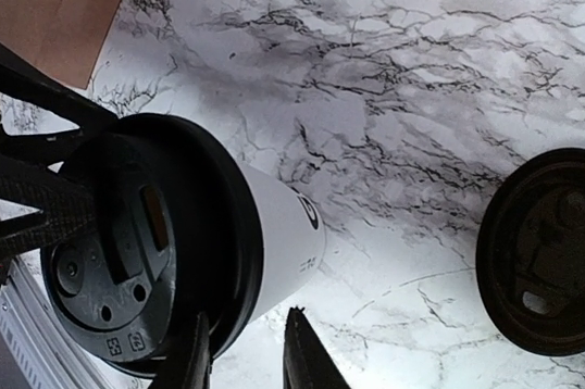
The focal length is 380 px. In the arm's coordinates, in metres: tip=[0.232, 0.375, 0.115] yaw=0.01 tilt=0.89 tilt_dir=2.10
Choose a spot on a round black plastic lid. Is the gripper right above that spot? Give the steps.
Round black plastic lid: at (537, 252)
Spot straight below the gripper: (246, 330)
Offset right in the image ≈ 0.096 m
Offset up in the image ≈ 0.009 m
Image right, in the arm's axes = (cos(yaw), sin(yaw)) = (cos(0.01), sin(0.01)) = (1.000, 0.010)
Image up, in the arm's axes = (-sin(yaw), cos(yaw)) = (-0.010, 1.000)
Move = offset right · image right + offset up · image up = 0.096 · (1.000, 0.010) + 0.009 · (-0.010, 1.000) = (0.096, 0.010) m
Target = tip + move = (0.232, 0.375) + (0.096, 0.010) = (0.328, 0.385) m
Length of the move = √(0.096² + 0.010²) = 0.097 m
Lined up (within 0.02 m)? 0.097 ≥ 0.02, so no
